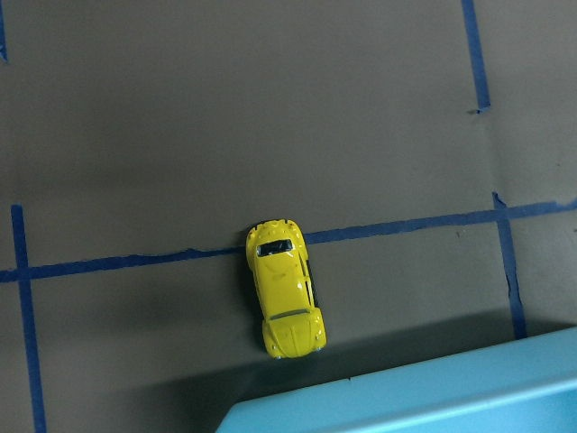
The car at (277,254) sits 30.3 cm from the camera.
The breadth of the car at (277,254) is about 4.2 cm.
Measured along its longest side, the car at (277,254) is about 10.5 cm.
